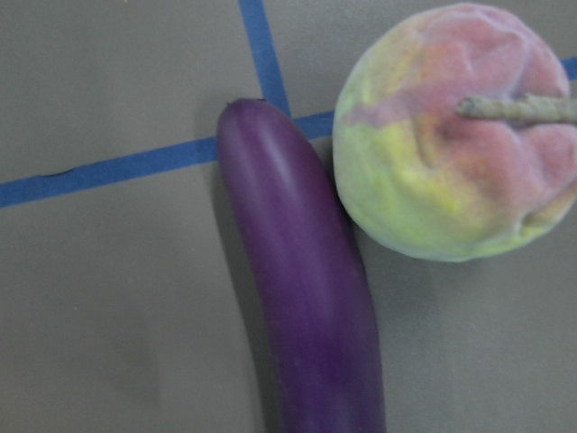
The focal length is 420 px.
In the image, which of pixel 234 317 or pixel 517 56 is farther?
pixel 234 317

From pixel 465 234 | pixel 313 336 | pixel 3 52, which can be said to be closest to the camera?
pixel 465 234

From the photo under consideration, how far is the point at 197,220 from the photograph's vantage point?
0.18 metres

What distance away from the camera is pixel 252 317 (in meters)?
0.18

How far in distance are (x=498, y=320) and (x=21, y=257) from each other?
0.672ft

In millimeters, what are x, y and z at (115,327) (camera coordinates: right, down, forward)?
(-72, 46, 175)

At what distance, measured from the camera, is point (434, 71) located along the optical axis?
4.49 inches

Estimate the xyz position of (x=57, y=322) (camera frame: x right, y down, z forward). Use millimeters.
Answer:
(-97, 44, 174)

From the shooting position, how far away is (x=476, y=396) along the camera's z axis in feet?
0.60

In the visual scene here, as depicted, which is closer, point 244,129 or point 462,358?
point 244,129

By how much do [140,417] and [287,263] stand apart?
0.321ft

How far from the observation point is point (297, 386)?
14.5 centimetres

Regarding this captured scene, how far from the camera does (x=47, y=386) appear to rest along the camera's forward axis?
17.4cm

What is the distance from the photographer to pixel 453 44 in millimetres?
115

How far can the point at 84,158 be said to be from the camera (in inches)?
6.89

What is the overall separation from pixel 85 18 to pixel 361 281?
157mm

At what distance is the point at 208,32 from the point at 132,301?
118 millimetres

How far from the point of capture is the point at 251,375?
178mm

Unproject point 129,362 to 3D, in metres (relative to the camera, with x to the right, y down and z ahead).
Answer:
(-0.067, 0.060, 0.176)

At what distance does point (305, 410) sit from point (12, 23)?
0.19m

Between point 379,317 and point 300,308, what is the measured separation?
0.173ft

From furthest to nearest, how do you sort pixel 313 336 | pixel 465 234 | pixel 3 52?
pixel 3 52 > pixel 313 336 > pixel 465 234

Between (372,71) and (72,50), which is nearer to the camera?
(372,71)
